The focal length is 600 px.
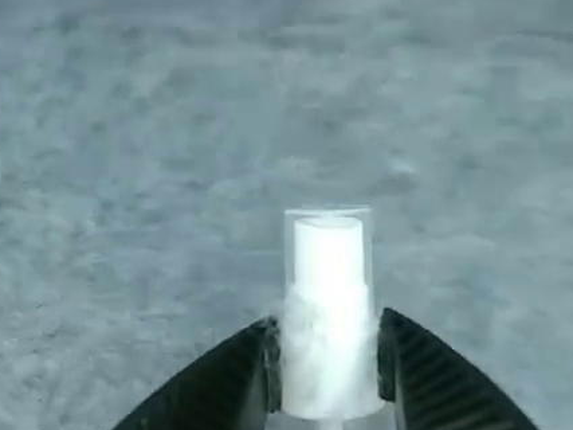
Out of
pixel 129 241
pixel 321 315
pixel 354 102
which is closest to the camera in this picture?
pixel 321 315

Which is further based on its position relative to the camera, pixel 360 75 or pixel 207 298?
pixel 207 298

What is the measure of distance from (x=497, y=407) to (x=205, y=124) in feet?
0.320

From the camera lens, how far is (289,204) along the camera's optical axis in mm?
157

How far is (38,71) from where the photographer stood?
161mm

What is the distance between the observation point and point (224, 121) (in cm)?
15.5

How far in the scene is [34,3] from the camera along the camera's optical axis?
15.7 cm

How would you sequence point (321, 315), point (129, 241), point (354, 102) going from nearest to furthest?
point (321, 315) → point (354, 102) → point (129, 241)

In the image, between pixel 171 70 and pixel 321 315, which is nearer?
pixel 321 315

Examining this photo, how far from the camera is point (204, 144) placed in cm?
15.7

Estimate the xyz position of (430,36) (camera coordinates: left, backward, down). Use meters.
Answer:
(-0.033, -0.139, -0.041)

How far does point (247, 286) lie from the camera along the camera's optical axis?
0.545 ft

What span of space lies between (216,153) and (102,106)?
32mm

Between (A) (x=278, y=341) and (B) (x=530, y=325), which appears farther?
(B) (x=530, y=325)

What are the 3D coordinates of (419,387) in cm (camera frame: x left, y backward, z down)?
(-2.3, -10.4, 3.0)

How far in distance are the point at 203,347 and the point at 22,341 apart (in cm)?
5.7

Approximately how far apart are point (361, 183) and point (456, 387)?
0.063m

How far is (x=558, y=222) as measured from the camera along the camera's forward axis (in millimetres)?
144

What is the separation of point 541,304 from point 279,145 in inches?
3.05

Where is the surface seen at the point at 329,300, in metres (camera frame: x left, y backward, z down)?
(-0.009, -0.127, 0.018)

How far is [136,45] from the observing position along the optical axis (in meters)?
0.154

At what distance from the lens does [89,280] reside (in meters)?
0.176

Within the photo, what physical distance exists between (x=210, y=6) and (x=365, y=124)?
46 mm
